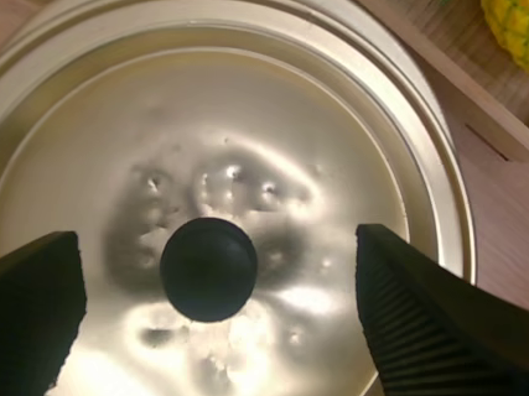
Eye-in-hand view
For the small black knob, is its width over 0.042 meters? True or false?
false
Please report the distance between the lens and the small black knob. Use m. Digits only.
0.132
